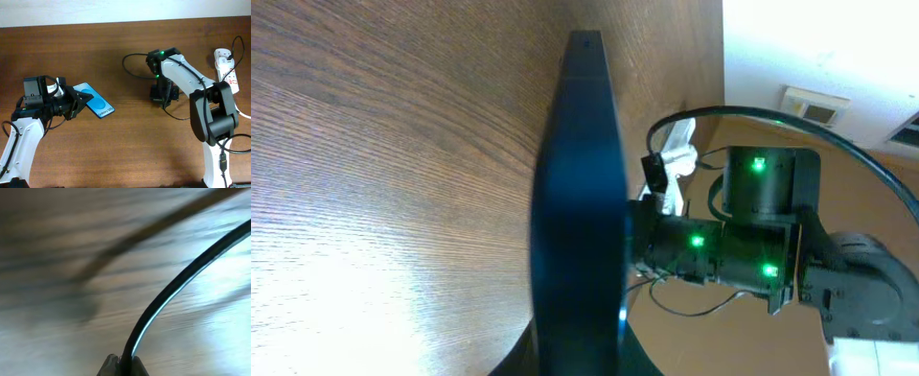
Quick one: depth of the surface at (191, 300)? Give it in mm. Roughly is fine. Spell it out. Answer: One hundred nine millimetres
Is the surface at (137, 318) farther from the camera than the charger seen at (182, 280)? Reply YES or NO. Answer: YES
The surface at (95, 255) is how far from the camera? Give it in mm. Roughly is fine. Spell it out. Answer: Eighty-seven millimetres
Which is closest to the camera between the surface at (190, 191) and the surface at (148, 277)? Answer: The surface at (190, 191)
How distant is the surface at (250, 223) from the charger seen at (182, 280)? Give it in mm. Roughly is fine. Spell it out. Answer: Thirty-four millimetres
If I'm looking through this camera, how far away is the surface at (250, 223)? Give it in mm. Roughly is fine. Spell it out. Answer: Eighty-three millimetres
